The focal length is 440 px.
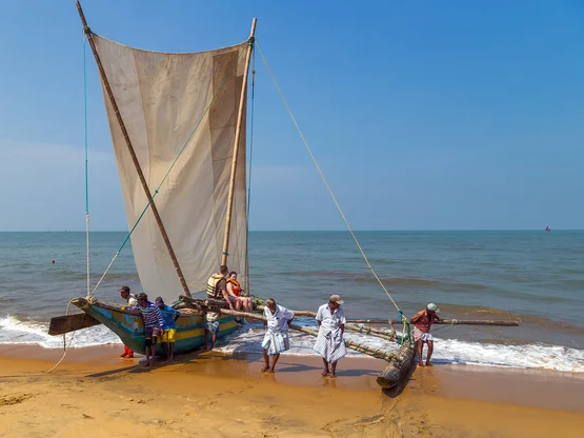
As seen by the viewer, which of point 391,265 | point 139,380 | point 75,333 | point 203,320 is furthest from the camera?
point 391,265

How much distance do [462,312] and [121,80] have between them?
14.3 metres

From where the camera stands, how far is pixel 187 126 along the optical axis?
10.8 meters

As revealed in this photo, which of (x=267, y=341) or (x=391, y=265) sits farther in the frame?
(x=391, y=265)

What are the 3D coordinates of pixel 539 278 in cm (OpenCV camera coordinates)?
(1455, 350, 2644)

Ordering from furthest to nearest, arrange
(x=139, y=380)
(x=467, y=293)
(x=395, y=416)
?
(x=467, y=293)
(x=139, y=380)
(x=395, y=416)

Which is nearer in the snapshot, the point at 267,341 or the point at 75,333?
the point at 267,341

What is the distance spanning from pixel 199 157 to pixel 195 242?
2.14 meters

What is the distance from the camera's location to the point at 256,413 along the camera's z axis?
6.37 m

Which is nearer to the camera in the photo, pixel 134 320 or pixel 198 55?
pixel 134 320

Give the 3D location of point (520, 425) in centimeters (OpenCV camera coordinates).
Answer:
(329, 298, 646)

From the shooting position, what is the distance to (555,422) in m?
6.66

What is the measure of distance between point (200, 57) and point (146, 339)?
6664 mm

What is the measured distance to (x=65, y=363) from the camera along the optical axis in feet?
31.5

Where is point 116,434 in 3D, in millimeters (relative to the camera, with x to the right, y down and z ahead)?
(-2098, 2569, 5268)

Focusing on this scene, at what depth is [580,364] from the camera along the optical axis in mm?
9929

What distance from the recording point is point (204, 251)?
11.3m

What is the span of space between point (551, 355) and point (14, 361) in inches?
488

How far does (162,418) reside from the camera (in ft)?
19.3

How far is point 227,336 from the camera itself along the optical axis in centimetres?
1160

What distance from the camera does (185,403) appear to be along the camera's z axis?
261 inches

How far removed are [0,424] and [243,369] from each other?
4525mm

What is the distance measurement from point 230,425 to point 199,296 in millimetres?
15228
